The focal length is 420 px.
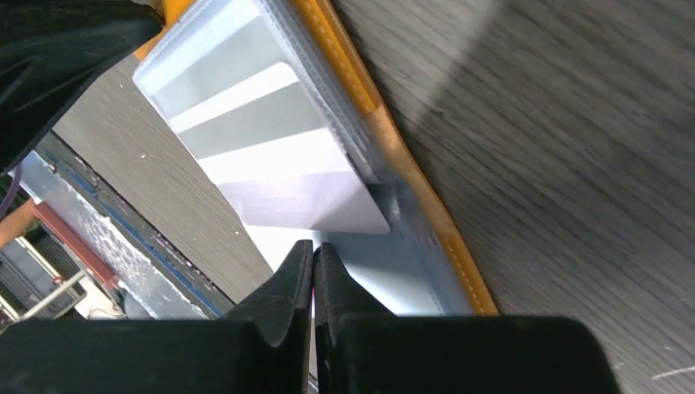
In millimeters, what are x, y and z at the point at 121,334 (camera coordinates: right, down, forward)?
(-18, 11, 32)

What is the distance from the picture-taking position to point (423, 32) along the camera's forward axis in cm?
8.8

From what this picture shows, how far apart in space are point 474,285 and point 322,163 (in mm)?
58

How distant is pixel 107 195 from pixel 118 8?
0.311m

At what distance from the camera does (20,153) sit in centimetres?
13.1

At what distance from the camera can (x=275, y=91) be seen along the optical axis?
0.107 metres

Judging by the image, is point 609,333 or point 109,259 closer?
point 609,333

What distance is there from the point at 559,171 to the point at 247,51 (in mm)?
77

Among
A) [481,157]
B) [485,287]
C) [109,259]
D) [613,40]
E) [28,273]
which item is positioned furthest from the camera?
[28,273]

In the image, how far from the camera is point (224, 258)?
0.278 meters

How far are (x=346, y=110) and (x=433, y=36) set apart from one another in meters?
0.026

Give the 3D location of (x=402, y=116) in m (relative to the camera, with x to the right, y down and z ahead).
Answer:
(0.013, -0.020, 0.106)

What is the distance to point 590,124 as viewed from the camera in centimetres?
8.0

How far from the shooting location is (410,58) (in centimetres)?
9.3

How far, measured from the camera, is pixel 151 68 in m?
0.139

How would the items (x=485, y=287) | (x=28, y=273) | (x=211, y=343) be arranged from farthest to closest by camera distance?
1. (x=28, y=273)
2. (x=485, y=287)
3. (x=211, y=343)

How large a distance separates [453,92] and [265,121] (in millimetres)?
53

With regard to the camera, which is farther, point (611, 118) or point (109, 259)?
point (109, 259)

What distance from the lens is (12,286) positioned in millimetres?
3318

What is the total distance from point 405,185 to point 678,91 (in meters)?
0.058

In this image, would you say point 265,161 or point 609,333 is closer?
point 609,333

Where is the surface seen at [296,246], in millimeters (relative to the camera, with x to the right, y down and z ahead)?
(-17, 16, 135)

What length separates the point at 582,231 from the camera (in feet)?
0.314
